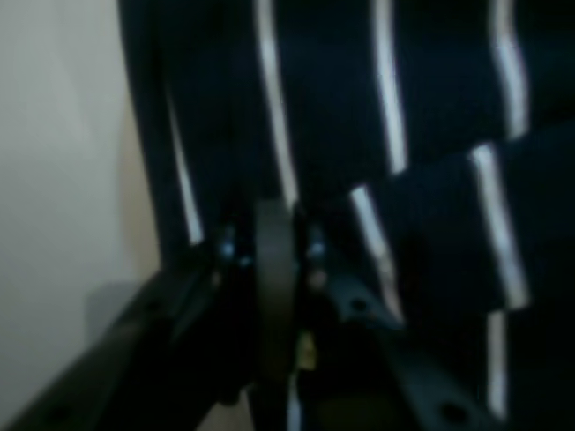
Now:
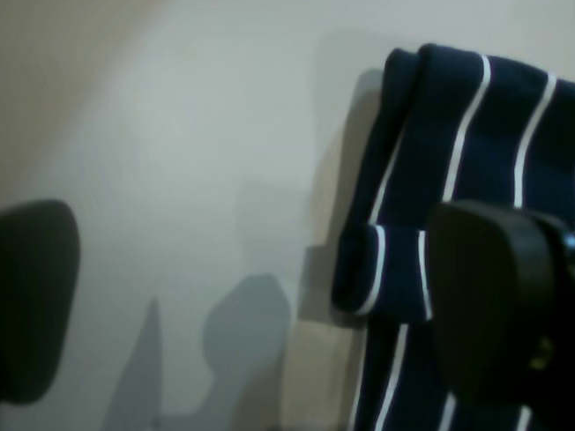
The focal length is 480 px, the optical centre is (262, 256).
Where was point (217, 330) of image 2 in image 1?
hidden
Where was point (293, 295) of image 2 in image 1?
hidden
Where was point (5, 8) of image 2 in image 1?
out of view
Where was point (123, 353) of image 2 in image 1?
out of view
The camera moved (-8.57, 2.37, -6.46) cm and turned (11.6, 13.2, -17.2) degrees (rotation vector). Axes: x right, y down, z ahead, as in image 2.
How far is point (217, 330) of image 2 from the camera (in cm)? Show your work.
Same point in image 1: hidden, so can't triangulate
Depth ≈ 18.1 cm
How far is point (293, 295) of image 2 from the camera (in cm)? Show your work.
Same point in image 1: hidden, so can't triangulate
Depth ≈ 18.2 cm
